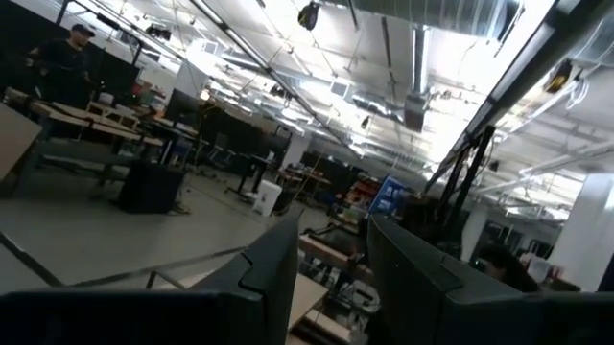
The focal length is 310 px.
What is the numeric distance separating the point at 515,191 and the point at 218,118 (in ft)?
16.69

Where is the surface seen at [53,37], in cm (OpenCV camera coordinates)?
(-301.4, -162.1, 362.2)

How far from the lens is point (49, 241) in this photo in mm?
2423

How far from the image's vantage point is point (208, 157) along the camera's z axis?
5.62m

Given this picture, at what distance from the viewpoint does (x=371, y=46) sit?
4035mm

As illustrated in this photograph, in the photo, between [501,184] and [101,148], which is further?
[501,184]

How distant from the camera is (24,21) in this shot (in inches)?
137.89

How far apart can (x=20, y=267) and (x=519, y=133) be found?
5423 millimetres

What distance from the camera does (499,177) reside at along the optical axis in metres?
4.88

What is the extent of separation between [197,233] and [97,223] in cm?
109.0

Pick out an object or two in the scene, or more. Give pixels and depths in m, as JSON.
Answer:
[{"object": "person", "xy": [65, 58], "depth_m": 3.577}]

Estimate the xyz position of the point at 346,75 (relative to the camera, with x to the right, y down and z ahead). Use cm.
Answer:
(64.0, -169.1, 524.5)

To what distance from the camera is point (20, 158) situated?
2.81 metres

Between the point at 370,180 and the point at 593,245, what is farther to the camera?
the point at 370,180

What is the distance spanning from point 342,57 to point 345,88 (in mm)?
828

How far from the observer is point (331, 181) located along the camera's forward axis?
5430 millimetres

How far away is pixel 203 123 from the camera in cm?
542.0
